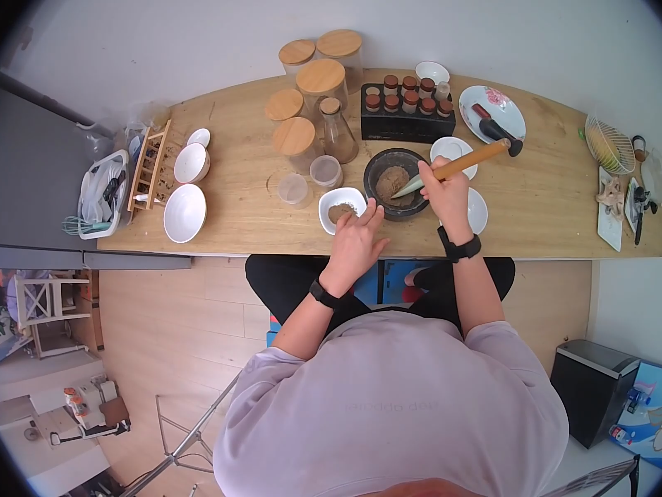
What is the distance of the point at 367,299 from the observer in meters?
1.087

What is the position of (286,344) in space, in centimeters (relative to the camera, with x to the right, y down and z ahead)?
(-7.5, 16.1, 40.3)

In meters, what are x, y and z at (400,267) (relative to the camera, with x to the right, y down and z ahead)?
(0.310, 0.083, 1.101)

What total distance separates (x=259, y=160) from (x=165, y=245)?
36.5 centimetres

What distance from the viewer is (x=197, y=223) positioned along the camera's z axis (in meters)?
0.543

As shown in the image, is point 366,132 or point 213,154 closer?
point 366,132

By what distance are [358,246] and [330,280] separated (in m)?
0.067

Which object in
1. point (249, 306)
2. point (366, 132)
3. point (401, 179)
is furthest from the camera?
point (249, 306)

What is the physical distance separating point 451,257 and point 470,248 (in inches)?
1.57

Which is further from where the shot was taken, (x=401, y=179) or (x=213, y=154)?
(x=213, y=154)

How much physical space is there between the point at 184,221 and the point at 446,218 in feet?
1.886

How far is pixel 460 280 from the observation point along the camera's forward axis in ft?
1.236

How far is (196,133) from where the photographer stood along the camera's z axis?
0.615 m

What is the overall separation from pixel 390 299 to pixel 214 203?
0.825 meters

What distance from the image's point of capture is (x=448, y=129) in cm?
48.0

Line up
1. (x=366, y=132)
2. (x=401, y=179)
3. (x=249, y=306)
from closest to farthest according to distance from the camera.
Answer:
(x=401, y=179) < (x=366, y=132) < (x=249, y=306)

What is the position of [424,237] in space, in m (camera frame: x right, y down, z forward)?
(0.203, -0.024, 0.531)

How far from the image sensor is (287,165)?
0.593 metres

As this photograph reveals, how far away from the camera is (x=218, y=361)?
4.507 ft

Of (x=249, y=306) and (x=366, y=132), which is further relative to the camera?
(x=249, y=306)

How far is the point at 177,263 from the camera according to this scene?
4.418 ft

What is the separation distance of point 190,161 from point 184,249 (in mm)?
243

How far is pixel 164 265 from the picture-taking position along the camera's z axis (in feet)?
4.396
